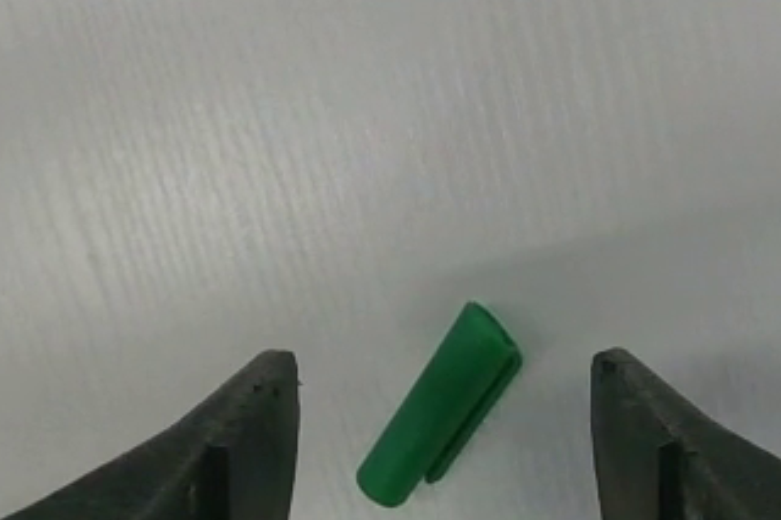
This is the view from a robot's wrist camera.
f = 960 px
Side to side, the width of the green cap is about 1.4 cm.
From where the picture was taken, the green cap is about 16.9 cm away.
